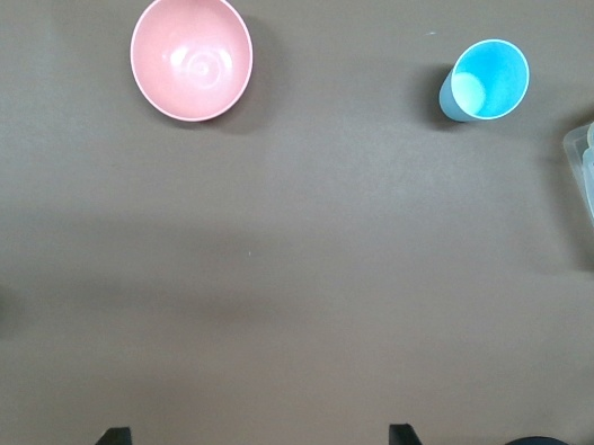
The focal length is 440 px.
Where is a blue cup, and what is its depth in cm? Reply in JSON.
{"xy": [485, 87], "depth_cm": 49.6}
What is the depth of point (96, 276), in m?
0.57
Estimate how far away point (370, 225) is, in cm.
54.3
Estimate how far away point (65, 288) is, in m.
0.58
